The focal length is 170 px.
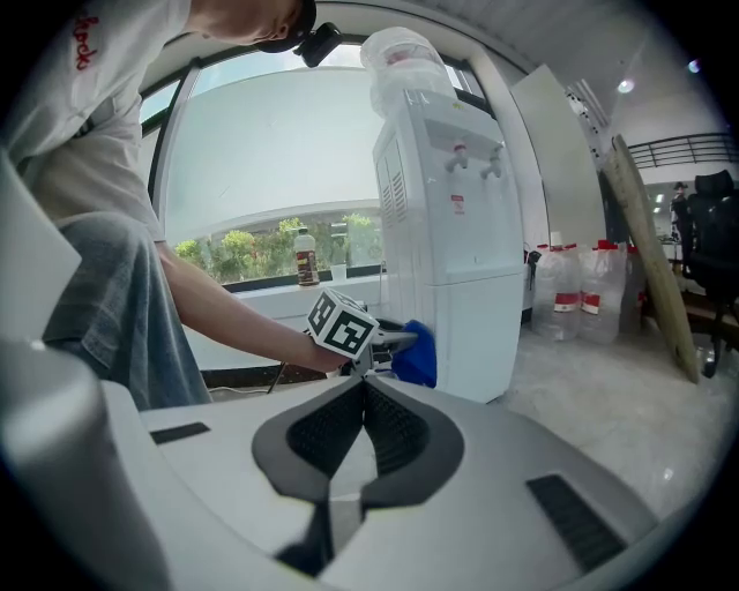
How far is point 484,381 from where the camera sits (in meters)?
0.376

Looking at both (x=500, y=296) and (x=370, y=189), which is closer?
(x=500, y=296)

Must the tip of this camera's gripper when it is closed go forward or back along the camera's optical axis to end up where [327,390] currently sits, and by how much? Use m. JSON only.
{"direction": "back", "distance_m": 0.020}

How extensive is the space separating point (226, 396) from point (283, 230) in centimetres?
88.0

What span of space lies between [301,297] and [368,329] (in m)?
0.448

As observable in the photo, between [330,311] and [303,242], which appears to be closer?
[330,311]

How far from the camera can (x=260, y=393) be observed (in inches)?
22.58

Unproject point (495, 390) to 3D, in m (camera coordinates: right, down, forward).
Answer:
(0.368, 0.285, 0.397)

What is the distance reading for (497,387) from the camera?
0.396m

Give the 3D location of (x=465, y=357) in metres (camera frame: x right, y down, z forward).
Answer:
(0.217, 0.146, 0.345)

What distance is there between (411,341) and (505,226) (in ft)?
1.176

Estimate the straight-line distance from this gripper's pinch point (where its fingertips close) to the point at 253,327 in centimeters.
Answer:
19.3

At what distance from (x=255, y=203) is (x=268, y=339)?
0.954 metres

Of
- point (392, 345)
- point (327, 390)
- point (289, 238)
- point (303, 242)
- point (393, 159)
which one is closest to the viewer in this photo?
point (327, 390)

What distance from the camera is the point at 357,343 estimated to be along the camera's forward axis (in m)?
0.240

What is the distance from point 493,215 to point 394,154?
27.9 cm

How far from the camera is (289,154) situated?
802mm

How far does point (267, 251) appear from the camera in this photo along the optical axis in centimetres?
92.3

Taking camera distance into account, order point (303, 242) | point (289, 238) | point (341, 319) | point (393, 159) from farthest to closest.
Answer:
point (289, 238)
point (303, 242)
point (393, 159)
point (341, 319)

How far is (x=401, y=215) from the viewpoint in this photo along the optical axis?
396 mm

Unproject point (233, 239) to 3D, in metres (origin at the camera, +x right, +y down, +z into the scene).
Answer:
(-0.796, -0.311, 0.861)

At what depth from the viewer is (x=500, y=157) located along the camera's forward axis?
1.014 ft

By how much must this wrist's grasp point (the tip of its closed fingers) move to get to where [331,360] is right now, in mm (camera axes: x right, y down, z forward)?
(-51, 58, 160)

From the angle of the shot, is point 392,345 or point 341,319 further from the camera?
point 392,345

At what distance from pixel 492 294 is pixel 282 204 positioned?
3.393ft

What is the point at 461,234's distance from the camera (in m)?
0.332

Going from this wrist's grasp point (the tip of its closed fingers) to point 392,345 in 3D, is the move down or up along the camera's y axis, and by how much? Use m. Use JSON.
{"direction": "down", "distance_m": 0.039}
